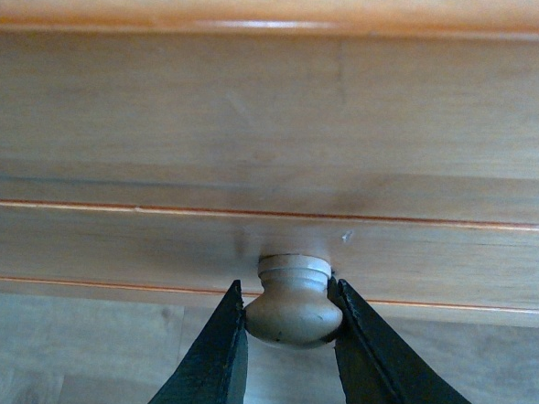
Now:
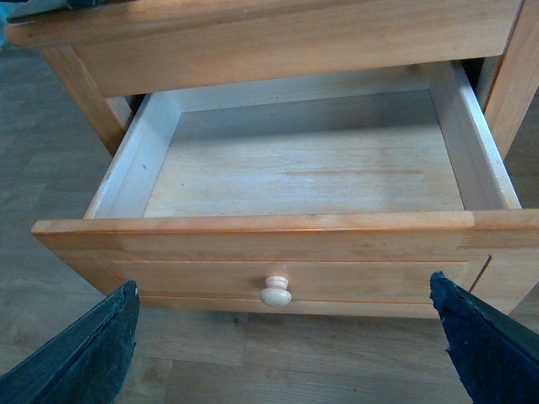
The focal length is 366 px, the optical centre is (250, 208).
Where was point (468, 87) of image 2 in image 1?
out of view
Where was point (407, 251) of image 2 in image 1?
out of view
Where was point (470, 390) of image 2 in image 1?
on the gripper
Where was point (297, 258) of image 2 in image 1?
out of view
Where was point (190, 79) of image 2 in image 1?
out of view
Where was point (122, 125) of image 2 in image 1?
out of view
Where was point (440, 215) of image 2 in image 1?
out of view
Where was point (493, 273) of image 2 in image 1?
out of view
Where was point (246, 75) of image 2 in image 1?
out of view
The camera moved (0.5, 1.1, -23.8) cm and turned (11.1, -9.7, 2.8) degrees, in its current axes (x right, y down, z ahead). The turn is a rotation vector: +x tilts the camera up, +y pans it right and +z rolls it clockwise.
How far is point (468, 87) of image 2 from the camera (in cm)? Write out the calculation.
Match in image 1: out of view, so can't triangulate
Depth by eye ≈ 34.2 cm
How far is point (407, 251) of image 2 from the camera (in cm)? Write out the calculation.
Match in image 1: out of view, so can't triangulate
Depth by eye ≈ 24.3 cm
